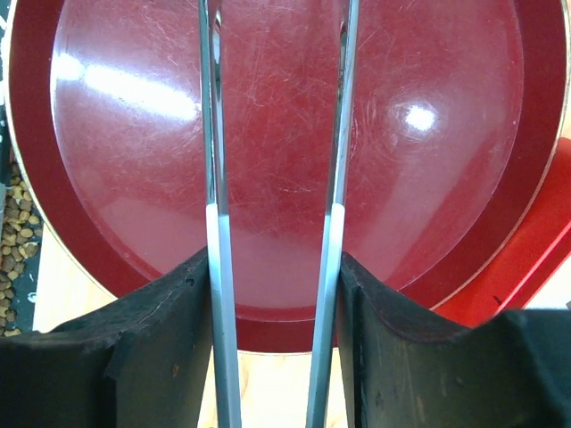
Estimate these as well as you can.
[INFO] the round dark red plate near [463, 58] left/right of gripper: Right.
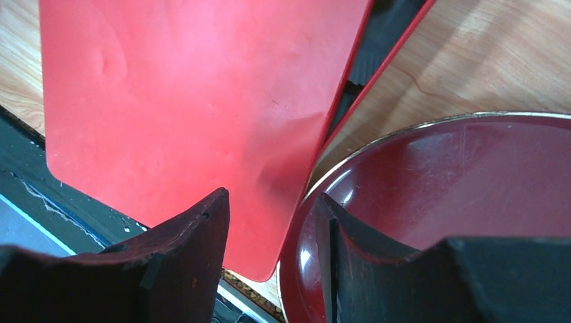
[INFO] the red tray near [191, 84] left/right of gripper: Left.
